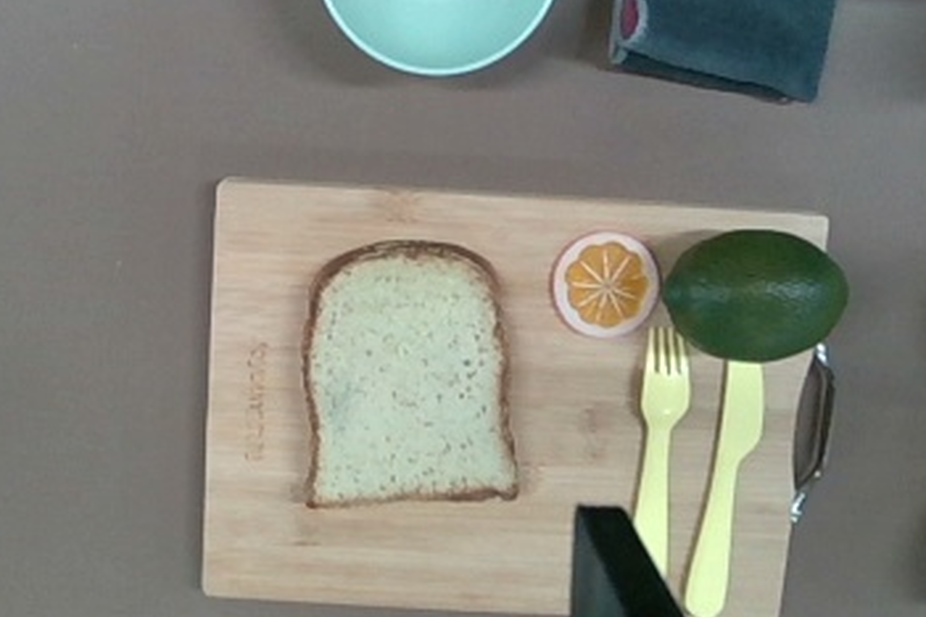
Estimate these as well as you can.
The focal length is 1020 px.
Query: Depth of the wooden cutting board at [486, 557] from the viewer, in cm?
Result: Approximately 57.4 centimeters.
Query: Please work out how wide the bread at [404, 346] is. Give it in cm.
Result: Approximately 11.0 centimeters.
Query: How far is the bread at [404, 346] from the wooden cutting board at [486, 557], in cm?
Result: Approximately 13.4 centimeters.
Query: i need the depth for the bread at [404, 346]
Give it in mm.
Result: Approximately 554 millimeters.
